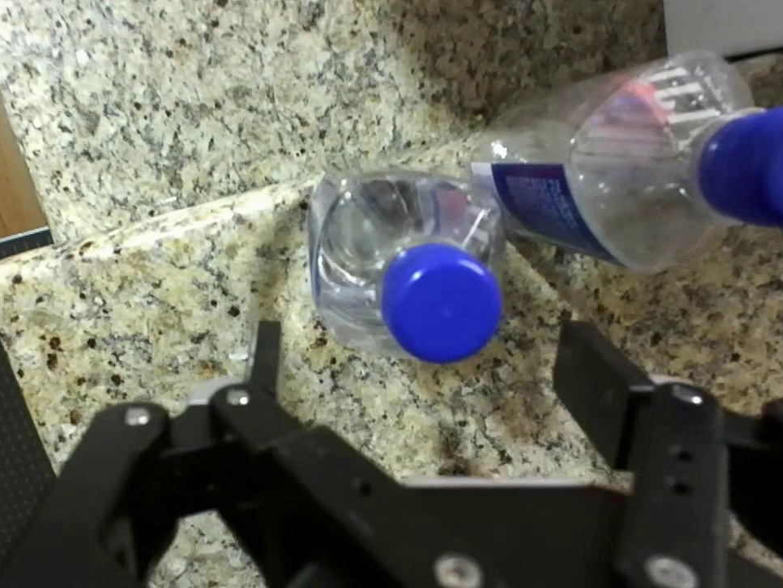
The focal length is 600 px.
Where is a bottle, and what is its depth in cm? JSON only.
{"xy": [639, 160], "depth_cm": 18.1}
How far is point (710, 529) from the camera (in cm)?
7.7
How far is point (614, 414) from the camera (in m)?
0.135
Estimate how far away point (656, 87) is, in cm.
18.3
